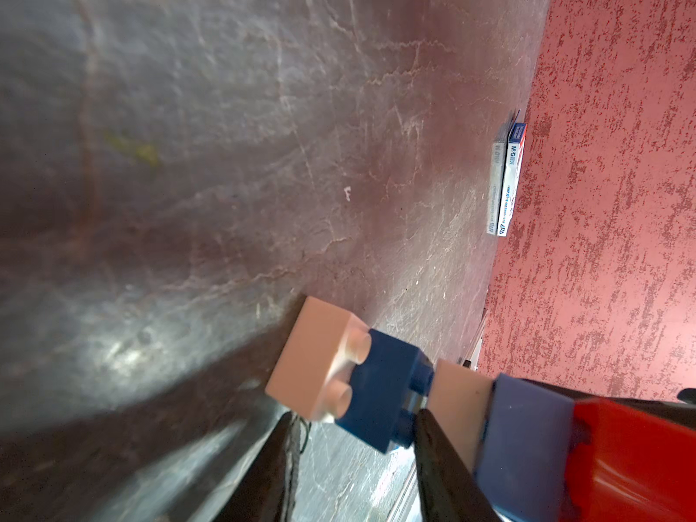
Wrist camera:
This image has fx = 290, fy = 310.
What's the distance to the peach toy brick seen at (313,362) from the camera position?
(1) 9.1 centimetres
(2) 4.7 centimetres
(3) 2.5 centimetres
(1)
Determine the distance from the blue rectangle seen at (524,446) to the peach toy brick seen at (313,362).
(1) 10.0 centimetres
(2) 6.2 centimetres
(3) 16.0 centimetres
(2)
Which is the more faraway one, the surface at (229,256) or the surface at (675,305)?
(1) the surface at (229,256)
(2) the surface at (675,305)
(2)
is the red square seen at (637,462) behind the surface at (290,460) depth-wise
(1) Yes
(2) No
(2)
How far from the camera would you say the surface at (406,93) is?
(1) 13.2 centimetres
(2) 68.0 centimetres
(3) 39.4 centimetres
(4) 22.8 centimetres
(1)
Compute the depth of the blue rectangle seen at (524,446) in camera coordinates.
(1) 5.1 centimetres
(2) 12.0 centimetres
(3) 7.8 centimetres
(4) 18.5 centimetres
(3)
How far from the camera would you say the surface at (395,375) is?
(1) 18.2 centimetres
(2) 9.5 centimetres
(2)
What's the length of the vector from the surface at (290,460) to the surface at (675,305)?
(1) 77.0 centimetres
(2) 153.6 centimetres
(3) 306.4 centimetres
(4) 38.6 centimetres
(1)
